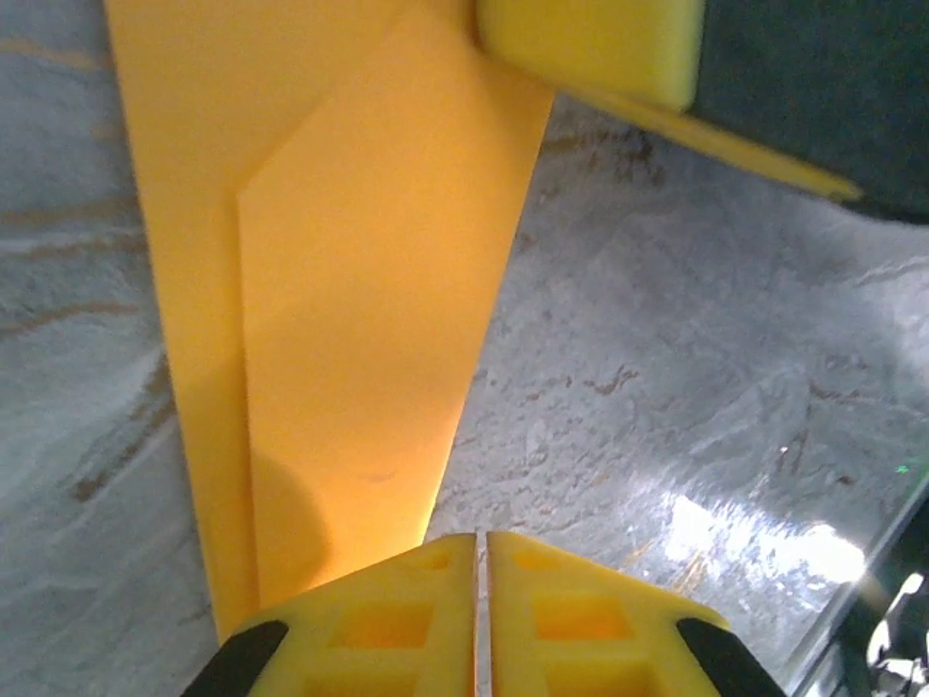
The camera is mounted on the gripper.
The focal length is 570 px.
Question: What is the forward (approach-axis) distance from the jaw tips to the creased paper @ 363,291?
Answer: 15 millimeters

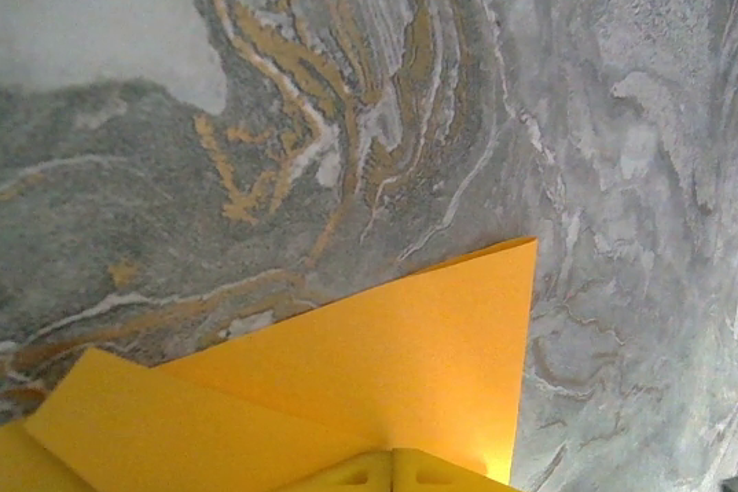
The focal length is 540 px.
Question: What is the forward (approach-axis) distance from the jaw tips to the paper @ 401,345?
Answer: 5 millimeters

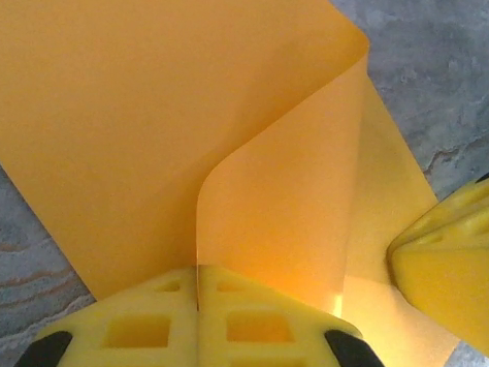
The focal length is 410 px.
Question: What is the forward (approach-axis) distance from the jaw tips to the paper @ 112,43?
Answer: 24 millimeters

